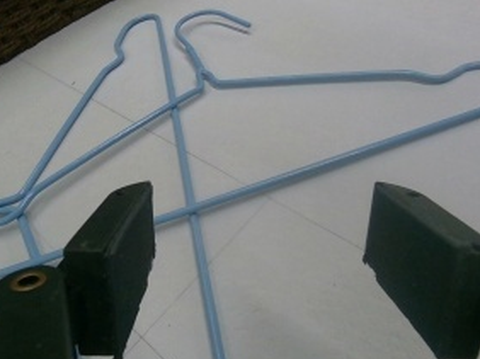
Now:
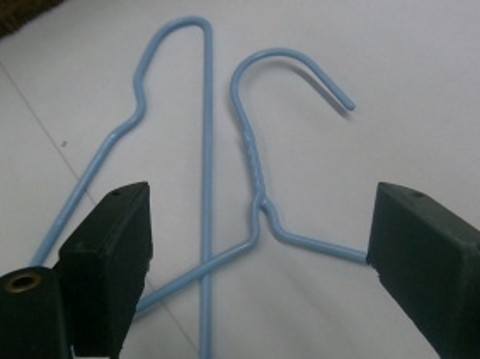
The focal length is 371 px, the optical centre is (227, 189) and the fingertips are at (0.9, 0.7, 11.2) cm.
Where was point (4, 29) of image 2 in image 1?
[26, 41]
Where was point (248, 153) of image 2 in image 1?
[190, 54]
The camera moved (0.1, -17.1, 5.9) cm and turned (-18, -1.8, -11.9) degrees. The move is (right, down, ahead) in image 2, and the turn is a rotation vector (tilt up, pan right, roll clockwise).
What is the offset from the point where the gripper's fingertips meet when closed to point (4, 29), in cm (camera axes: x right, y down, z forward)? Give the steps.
In image 1: (26, 41)
Lens distortion: small
Without the rotation = (26, 41) rotated by (18, 1.8, 11.9) degrees = (53, -164)
Parallax in y = -164 - 29 = -193 px
Pixels from centre = -164 - 189 = -353 px
Depth = (focal length × move down - pixels from centre × move ahead) / parallax = (371 × (-17.1) - (-353) × 5.9) / (-193) = (-6344.1 - (-2082.7)) / (-193) = -4261.4 / (-193) = 22.1 cm
Right of the camera ≈ -13.4 cm
Down from the camera ≈ -9.7 cm
From the fingertips = (right, down, depth) - fingertips = (-13.4, -9.7, 22.1) - (0.9, 0.7, 11.2) = (-14.3, -10.4, 10.9) cm
Would closing now pinch that exact spot? no
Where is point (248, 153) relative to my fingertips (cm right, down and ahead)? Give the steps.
In image 1: (190, 54)
Lens distortion: small
Without the rotation = (190, 54) rotated by (18, 1.8, 11.9) degrees = (244, -104)
Parallax in y = -104 - 153 = -257 px
Pixels from centre = -104 - 189 = -293 px
Depth = (focal length × move down - pixels from centre × move ahead) / parallax = (371 × (-17.1) - (-293) × 5.9) / (-257) = (-6344.1 - (-1728.7)) / (-257) = -4615.4 / (-257) = 18.0 cm
Right of the camera = (x - centre x) × depth / focal length = (248 - 227) × 18.0 / 371 = 1.0 cm
Down from the camera = (y - centre y) × depth / focal length = (153 - 189) × 18.0 / 371 = -1.7 cm
From the fingertips = (right, down, depth) - fingertips = (1.0, -1.7, 18.0) - (0.9, 0.7, 11.2) = (0.1, -2.4, 6.8) cm
Would closing now pinch that exact spot? no
